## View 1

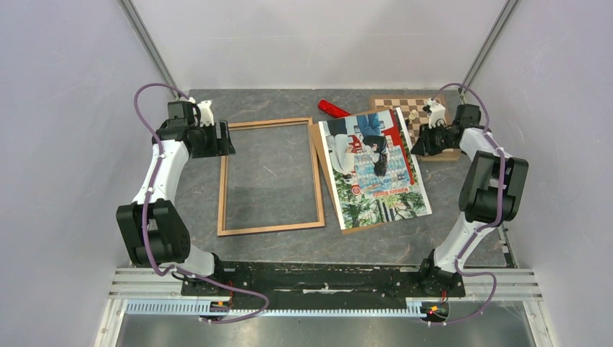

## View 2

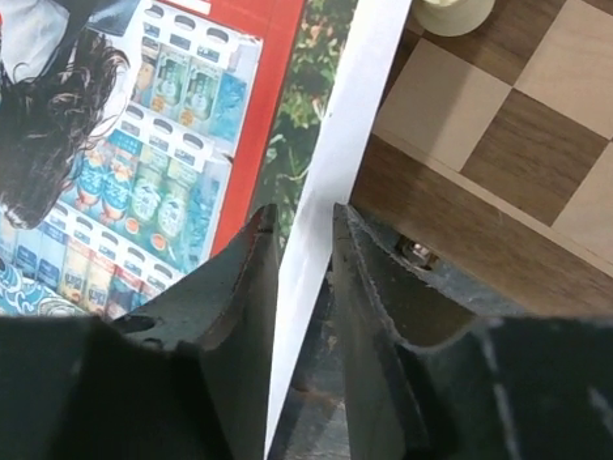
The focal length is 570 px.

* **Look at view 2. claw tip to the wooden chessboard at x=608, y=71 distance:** 93mm
